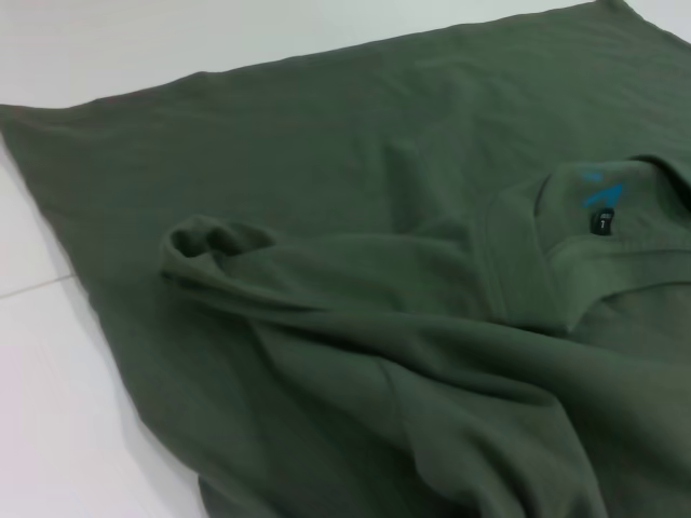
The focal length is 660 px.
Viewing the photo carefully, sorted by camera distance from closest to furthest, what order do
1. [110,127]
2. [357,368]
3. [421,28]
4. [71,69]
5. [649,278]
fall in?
[357,368] < [649,278] < [110,127] < [71,69] < [421,28]

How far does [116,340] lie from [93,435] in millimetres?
46

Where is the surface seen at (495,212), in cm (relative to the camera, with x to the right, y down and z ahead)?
(8.1, -2.7, 34.2)

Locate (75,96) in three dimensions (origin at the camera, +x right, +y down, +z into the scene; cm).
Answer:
(-17.4, -11.0, 43.8)

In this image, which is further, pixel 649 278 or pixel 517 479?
pixel 649 278

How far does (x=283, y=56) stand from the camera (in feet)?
1.64

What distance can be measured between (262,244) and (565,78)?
28.7 cm

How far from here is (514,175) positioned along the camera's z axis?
0.38 metres

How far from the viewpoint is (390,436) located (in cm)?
24.4

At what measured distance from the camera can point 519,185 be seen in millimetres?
365

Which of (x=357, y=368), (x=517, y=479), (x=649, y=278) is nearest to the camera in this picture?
(x=517, y=479)

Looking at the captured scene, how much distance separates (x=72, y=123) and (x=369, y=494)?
300 mm

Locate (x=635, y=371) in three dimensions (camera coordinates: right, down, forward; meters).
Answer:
(0.116, 0.043, 0.260)

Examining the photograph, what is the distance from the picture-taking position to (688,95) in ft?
1.54

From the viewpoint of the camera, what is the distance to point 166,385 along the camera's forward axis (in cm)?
26.0

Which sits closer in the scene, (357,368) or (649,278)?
(357,368)

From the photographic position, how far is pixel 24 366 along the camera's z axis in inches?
10.48

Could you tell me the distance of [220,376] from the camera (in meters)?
0.27

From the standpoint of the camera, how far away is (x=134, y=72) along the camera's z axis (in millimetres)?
468

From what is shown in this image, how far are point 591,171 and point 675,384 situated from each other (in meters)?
0.15

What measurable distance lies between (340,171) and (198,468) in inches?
7.97

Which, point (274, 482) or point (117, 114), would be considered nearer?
point (274, 482)

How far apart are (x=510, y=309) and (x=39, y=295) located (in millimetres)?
211
